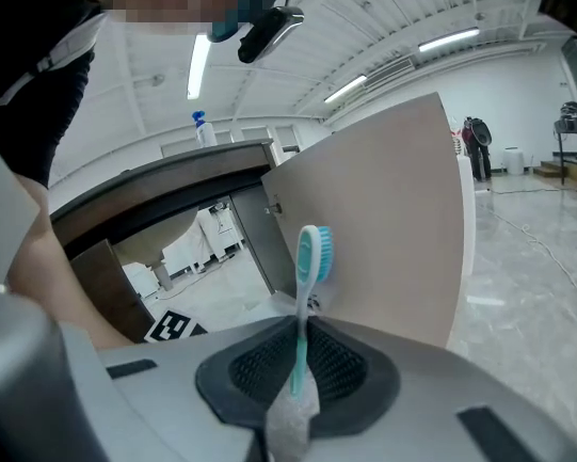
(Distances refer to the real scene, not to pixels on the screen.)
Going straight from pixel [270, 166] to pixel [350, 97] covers 510 centimetres.
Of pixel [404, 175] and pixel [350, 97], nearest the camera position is pixel [404, 175].
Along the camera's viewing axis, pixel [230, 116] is 309 centimetres out.
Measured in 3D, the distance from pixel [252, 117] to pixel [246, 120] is 14 centimetres.
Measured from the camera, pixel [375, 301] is 28 centimetres away.
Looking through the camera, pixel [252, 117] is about 351 centimetres away.
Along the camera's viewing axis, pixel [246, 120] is 349 centimetres out.
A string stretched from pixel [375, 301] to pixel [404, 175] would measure 24 centimetres.
